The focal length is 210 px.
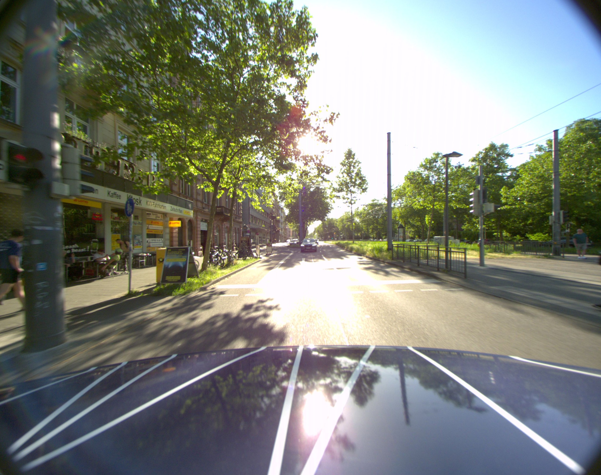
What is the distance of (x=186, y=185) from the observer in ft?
22.4

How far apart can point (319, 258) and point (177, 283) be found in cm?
1452

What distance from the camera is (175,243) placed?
51.2ft

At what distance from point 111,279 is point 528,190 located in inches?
1409

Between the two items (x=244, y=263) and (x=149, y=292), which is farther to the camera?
(x=244, y=263)

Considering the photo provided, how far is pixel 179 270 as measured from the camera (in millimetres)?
6965

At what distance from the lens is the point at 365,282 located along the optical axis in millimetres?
8673

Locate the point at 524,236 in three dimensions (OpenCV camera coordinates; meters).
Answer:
(47.58, -0.67, 45.09)

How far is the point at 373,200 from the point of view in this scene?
77841mm

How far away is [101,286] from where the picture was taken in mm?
7998

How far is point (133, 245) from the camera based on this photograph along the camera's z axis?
39.5 feet

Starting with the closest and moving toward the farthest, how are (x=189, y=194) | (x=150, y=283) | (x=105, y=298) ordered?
1. (x=105, y=298)
2. (x=150, y=283)
3. (x=189, y=194)

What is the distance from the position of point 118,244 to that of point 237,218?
19566mm

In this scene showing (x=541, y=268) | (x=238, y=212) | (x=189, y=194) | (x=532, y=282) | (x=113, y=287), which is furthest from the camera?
(x=238, y=212)

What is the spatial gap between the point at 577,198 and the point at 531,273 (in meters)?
20.4

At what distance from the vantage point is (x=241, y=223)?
3261 centimetres

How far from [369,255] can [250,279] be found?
10426 mm

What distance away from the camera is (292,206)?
156 ft

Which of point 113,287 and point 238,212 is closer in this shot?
point 113,287

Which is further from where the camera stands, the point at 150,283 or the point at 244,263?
the point at 244,263

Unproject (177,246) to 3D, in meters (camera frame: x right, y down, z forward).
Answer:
(-9.34, 0.50, 15.85)

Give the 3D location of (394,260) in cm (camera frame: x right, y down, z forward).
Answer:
(568, 123, 1291)

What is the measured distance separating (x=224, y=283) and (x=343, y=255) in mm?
16556
